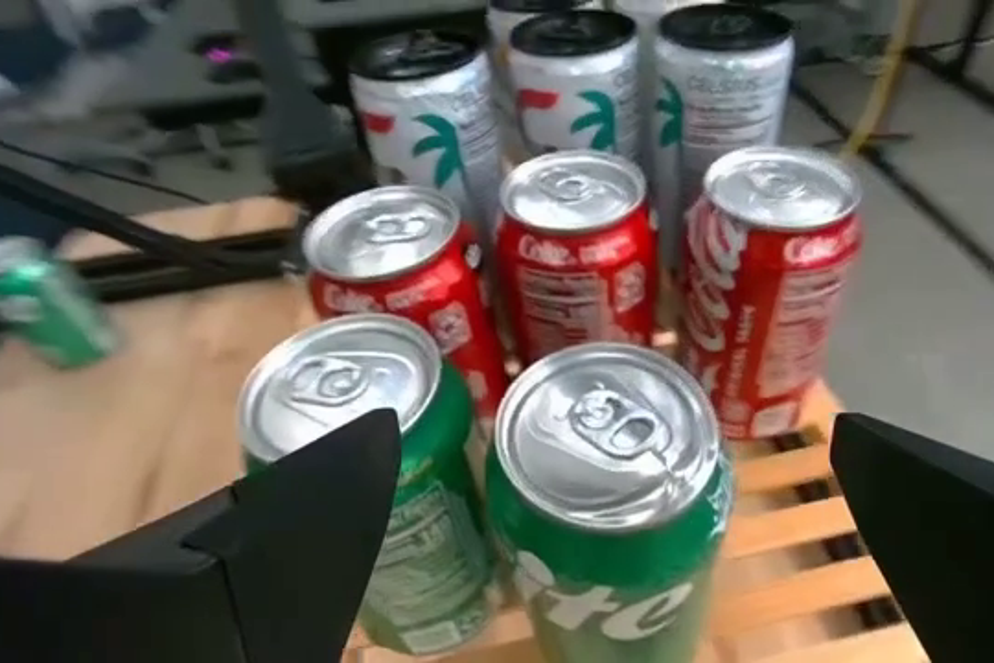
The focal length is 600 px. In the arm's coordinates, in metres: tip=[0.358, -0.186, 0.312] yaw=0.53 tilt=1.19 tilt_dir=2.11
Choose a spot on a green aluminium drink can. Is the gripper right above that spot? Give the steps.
Green aluminium drink can: at (610, 470)
Going straight down, the gripper lands at: (628, 522)
Offset right in the image ≈ -0.004 m
Offset up in the image ≈ 0.011 m
Image right, in the arm's axes = (cos(yaw), sin(yaw)) = (cos(0.53), sin(0.53)) = (0.863, 0.506)
Image up, in the arm's axes = (-sin(yaw), cos(yaw)) = (-0.506, 0.863)
Move = offset right × image right + offset up × image up = -0.004 × (0.863, 0.506) + 0.011 × (-0.506, 0.863) = (-0.009, 0.007) m
Goal = tip + move = (0.358, -0.186) + (-0.009, 0.007) = (0.349, -0.179) m
Length of the move = √((-0.009)² + 0.007²) = 0.011 m
Lined up (within 0.02 m)? 0.011 < 0.02, so yes
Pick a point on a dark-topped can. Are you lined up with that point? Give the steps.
Dark-topped can: at (573, 46)
Going straight down, the gripper lands at: (628, 522)
Offset right in the image ≈ -0.012 m
Offset up in the image ≈ 0.187 m
Image right, in the arm's axes = (cos(yaw), sin(yaw)) = (cos(0.53), sin(0.53)) = (0.863, 0.506)
Image up, in the arm's axes = (-sin(yaw), cos(yaw)) = (-0.506, 0.863)
Move = offset right × image right + offset up × image up = -0.012 × (0.863, 0.506) + 0.187 × (-0.506, 0.863) = (-0.105, 0.155) m
Goal = tip + move = (0.358, -0.186) + (-0.105, 0.155) = (0.253, -0.031) m
Length of the move = √((-0.105)² + 0.155²) = 0.187 m
Lined up (within 0.02 m)? 0.187 ≥ 0.02, so no
